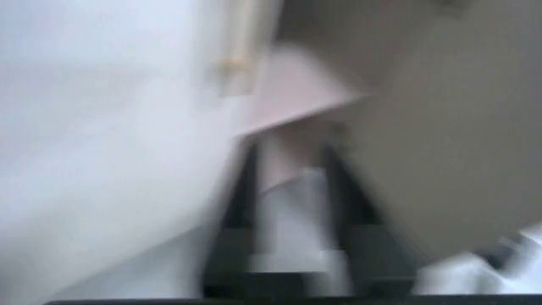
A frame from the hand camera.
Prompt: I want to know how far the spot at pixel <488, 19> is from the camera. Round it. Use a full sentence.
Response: The estimated depth of the spot at pixel <488, 19> from the camera is 44cm.

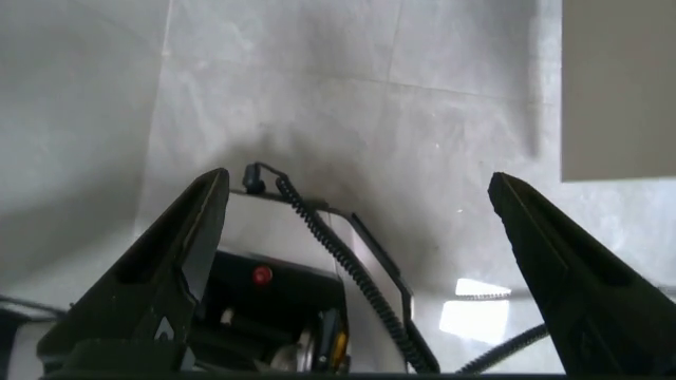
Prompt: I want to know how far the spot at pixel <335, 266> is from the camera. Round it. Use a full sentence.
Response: The estimated depth of the spot at pixel <335, 266> from the camera is 51cm.

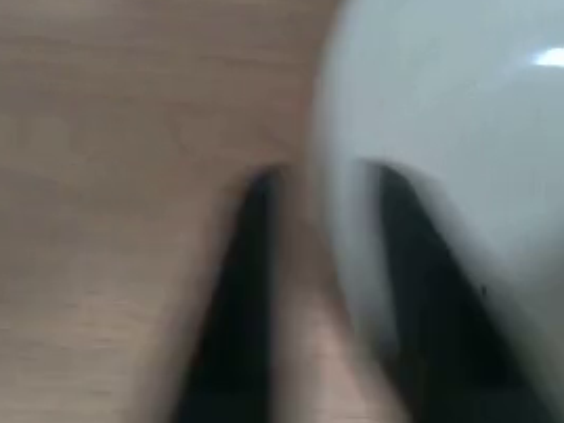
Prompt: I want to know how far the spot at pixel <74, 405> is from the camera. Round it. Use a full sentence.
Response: The estimated depth of the spot at pixel <74, 405> from the camera is 15cm.

